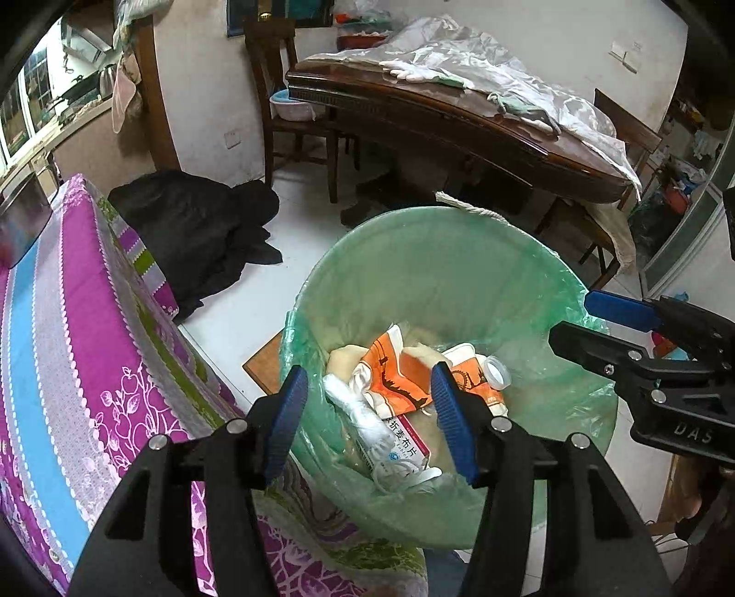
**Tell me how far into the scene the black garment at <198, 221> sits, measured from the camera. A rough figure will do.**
About 963 millimetres.

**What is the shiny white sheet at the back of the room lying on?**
a dark wooden table

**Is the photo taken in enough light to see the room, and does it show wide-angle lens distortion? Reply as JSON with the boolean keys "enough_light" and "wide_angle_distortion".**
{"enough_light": true, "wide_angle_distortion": true}

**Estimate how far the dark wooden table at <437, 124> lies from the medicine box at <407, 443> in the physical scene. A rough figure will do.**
About 492 millimetres.

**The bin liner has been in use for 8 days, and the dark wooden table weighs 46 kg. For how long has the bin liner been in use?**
8 days

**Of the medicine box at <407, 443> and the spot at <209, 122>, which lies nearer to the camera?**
The medicine box at <407, 443>.

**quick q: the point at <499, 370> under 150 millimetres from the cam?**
Nope.

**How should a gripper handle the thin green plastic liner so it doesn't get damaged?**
grip it gently and avoid tearing it

